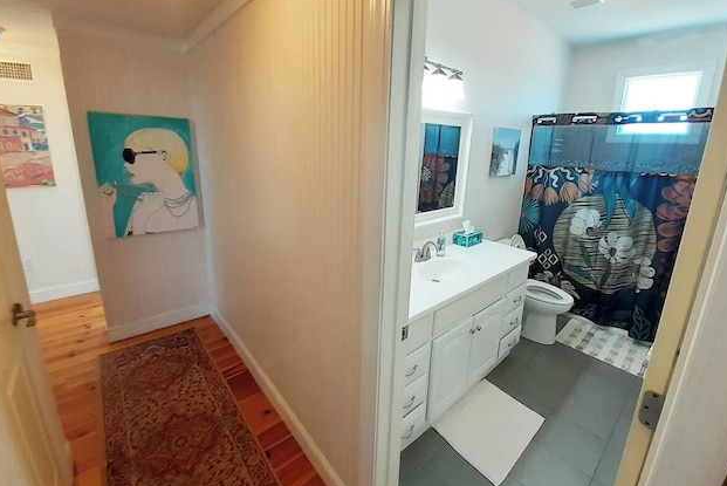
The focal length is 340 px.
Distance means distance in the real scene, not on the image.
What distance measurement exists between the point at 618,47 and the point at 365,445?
3.91m

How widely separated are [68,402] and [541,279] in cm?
380

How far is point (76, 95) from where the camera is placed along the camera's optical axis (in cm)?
216

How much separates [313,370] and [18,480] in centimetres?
97

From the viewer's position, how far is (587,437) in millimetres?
1843

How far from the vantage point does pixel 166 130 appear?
8.10 ft

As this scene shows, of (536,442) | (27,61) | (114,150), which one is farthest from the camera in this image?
(27,61)

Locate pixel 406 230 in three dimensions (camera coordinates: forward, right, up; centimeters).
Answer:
(109, 14, 4)

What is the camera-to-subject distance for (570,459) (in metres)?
1.71

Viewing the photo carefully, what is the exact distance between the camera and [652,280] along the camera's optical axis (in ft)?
8.73

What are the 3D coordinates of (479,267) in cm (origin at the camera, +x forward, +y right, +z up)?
(209, 73, -15)

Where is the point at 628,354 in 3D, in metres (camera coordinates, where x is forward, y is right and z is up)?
(2.61, 2.08, -0.87)

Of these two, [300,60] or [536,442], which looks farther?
[536,442]

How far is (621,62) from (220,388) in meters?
4.31

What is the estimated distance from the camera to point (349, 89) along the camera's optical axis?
1090 millimetres

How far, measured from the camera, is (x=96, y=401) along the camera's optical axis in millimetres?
2070

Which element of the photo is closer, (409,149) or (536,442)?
(409,149)

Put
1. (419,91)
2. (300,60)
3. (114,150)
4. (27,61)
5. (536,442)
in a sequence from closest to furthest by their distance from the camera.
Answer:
1. (419,91)
2. (300,60)
3. (536,442)
4. (114,150)
5. (27,61)

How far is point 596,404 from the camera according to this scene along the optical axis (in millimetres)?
2079

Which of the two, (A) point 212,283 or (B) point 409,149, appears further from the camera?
(A) point 212,283

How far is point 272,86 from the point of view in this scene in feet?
5.03

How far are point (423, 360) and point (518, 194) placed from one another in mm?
2205

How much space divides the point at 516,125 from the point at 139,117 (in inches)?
114
